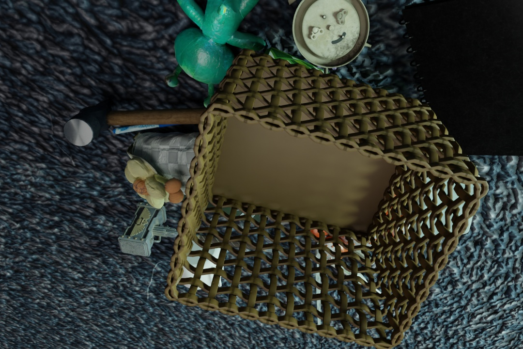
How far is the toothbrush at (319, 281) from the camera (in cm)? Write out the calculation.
Opposite edges: (316, 253), (320, 324)
True size across the line of sight ≈ 12.9 cm
Size in the image = sqrt((320 - 316)^2 + (324 - 253)^2) = 71 px
Focal length ≈ 440 px
Depth = focal length * true size / size in the image = 440 * 12.9 / 71 = 79.9 cm
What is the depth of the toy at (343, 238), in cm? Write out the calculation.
Opposite edges: (311, 232), (390, 210)
True size across the line of sight ≈ 13.5 cm
Size in the image = sqrt((390 - 311)^2 + (232 - 210)^2) = 82 px
Depth = focal length * true size / size in the image = 440 * 13.5 / 82 = 72.4 cm
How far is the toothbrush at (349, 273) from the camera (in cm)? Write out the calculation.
Opposite edges: (316, 291), (381, 291)
True size across the line of sight ≈ 13.3 cm
Size in the image = 381 - 316 = 65 px
Depth = focal length * true size / size in the image = 440 * 13.3 / 65 = 90.0 cm
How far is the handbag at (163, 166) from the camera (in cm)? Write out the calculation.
Opposite edges: (157, 132), (157, 208)
True size across the line of sight ≈ 12.0 cm
Size in the image = 208 - 132 = 76 px
Depth = focal length * true size / size in the image = 440 * 12.0 / 76 = 69.5 cm
